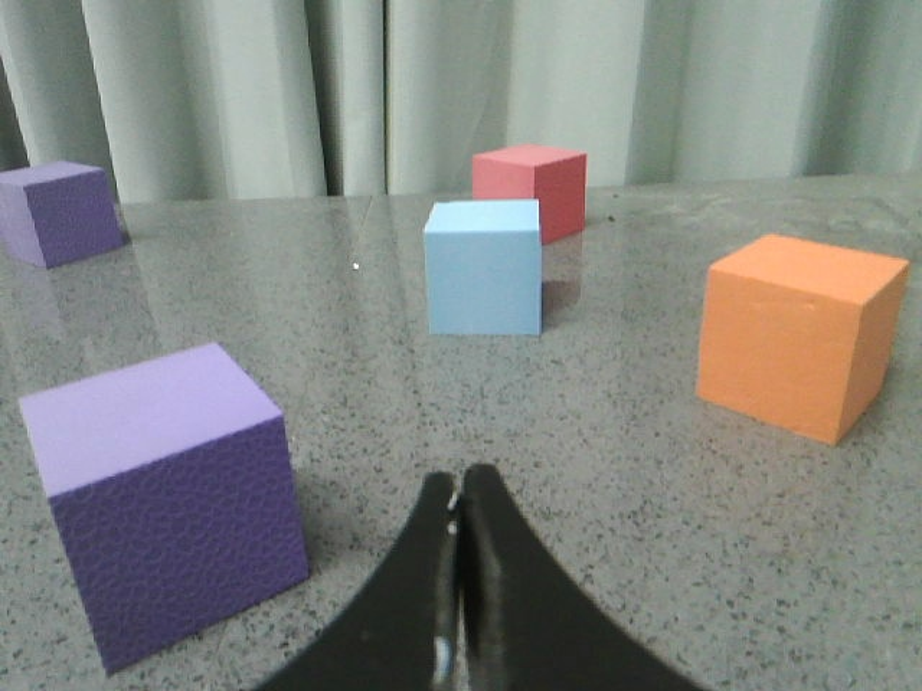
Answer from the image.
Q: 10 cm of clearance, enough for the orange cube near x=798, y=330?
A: yep
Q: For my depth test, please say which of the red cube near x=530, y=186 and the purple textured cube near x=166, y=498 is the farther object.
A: the red cube
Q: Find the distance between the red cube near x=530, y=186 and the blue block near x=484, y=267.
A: ~15.4 cm
